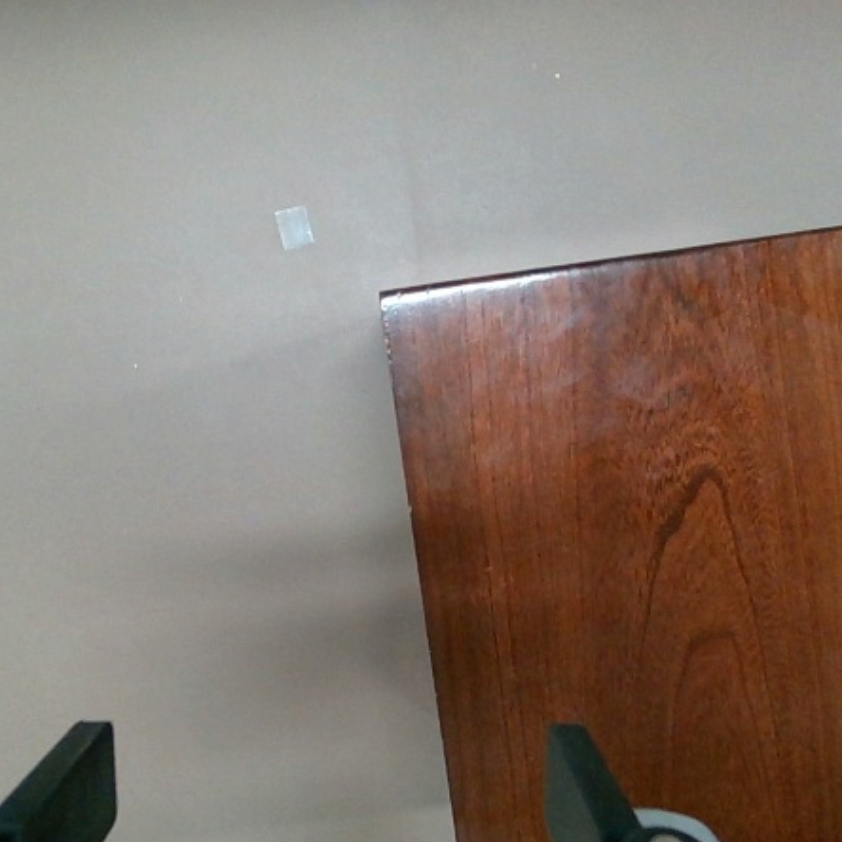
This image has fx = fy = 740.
In the gripper's forward direction, the gap from the tips to the box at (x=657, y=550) measures 22.4 centimetres.
The left-right offset of the box with respect to the end effector is 15.7 centimetres right.
